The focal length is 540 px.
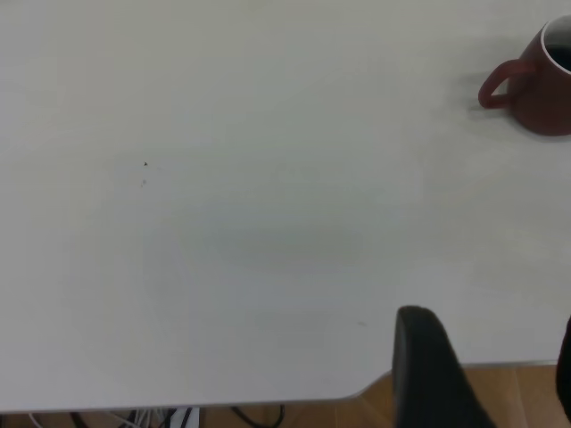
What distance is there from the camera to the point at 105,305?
481mm

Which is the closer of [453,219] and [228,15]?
[453,219]

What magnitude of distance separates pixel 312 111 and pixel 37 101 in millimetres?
287

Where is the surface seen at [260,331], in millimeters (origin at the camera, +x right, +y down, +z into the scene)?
(-26, 95, 469)

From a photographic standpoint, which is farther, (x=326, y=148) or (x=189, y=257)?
(x=326, y=148)

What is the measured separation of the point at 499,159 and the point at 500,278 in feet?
0.41

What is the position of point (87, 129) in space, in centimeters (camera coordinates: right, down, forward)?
(-20.7, -9.2, 55.9)

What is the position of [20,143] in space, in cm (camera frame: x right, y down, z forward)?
(-27.2, -7.8, 55.3)

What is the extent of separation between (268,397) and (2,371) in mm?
223

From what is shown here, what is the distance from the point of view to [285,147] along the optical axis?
1.794 ft

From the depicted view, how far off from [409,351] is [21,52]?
0.63 metres

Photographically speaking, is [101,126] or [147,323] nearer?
[147,323]

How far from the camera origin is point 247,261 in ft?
1.62

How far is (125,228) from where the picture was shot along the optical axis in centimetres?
51.2

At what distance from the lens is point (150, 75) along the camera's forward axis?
0.59m

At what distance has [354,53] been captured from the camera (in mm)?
596

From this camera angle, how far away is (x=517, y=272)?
48.7 cm

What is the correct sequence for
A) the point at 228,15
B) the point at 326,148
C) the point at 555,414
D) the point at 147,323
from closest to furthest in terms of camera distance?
the point at 147,323, the point at 326,148, the point at 228,15, the point at 555,414

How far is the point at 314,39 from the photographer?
0.60 metres

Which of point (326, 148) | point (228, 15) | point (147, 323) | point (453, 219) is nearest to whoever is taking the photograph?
point (147, 323)

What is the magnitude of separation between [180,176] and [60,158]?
122 millimetres

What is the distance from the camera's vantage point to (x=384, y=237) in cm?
50.4

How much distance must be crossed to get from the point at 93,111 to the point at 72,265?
0.17 metres
